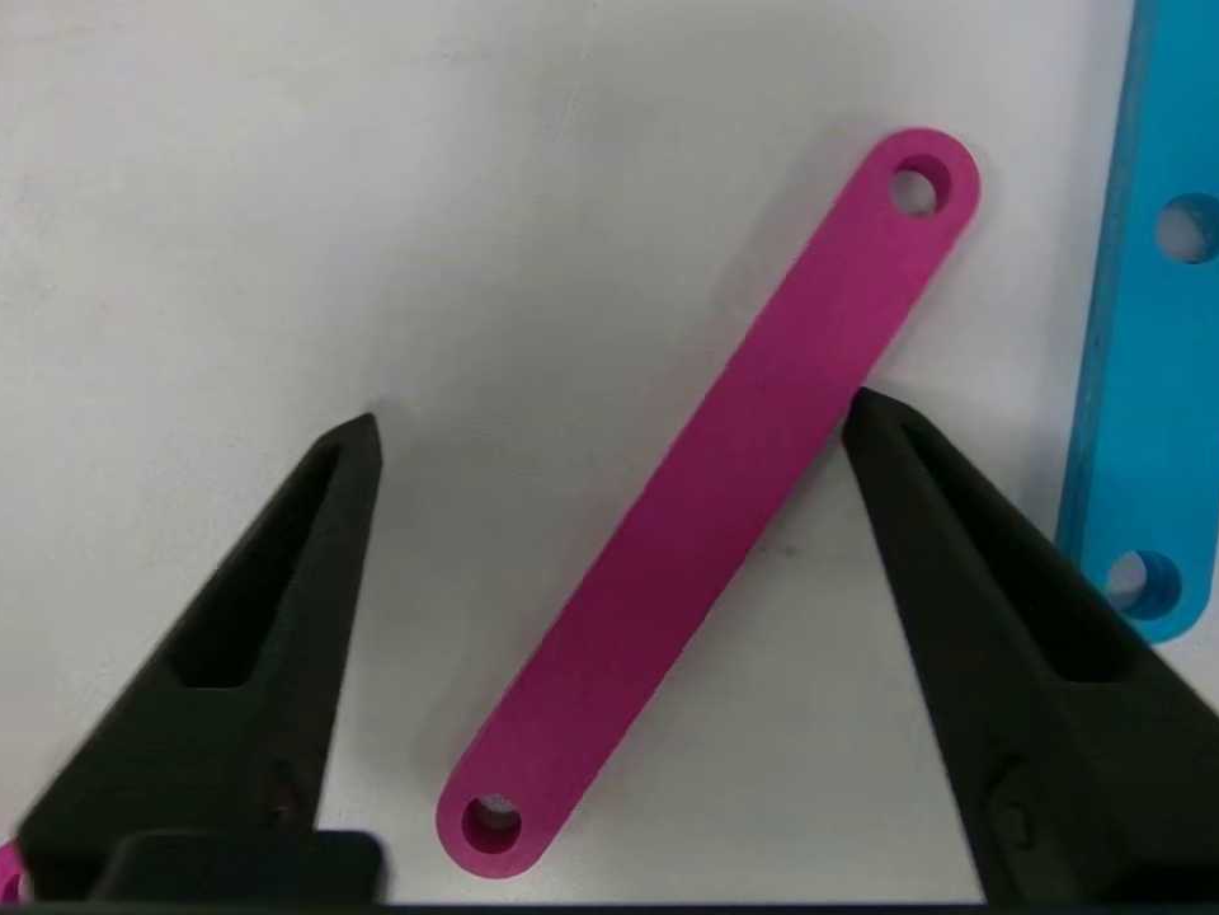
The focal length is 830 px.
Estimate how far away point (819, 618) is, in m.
0.124
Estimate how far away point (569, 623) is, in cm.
12.2
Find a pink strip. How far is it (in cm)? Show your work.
Location: (753, 436)
Opposite edges: (465, 866), (953, 140)
Span in pixels = √((953 − 465)² + (866 − 140)²) = 875 px
Actual span ≈ 12.6 cm
Distance from the camera = focal length × actual span / span in pixels = 830 × 12.6 / 875 = 12.0 cm
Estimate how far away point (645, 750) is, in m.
0.126
